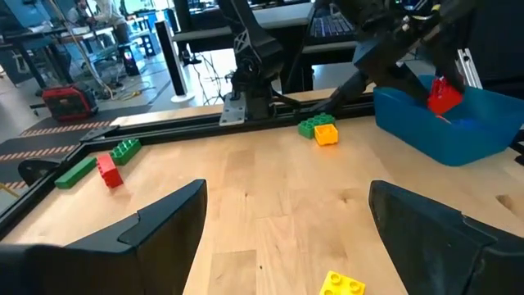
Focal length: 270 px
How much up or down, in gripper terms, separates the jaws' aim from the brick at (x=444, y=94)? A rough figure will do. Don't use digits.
up by six millimetres
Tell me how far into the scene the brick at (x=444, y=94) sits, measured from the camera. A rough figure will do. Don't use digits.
three hundred forty-two millimetres
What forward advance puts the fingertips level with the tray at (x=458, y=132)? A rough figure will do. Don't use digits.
two hundred twenty-four millimetres
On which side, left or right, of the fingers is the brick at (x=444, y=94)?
right
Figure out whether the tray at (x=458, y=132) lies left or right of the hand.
right
